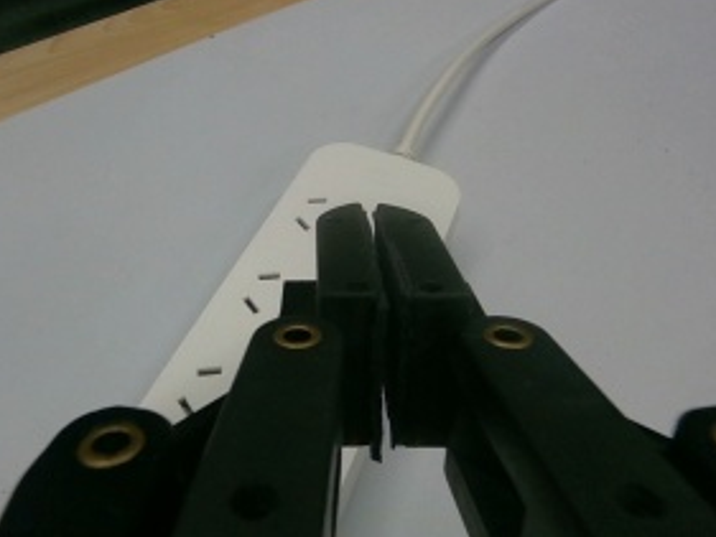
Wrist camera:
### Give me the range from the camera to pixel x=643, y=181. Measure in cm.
around 29cm

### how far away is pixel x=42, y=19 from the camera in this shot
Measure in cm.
around 168cm

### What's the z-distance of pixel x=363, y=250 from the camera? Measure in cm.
around 10cm

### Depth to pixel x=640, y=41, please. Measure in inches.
around 15in

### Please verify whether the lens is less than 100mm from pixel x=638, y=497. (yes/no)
yes

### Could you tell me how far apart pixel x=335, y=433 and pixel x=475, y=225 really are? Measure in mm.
around 219mm

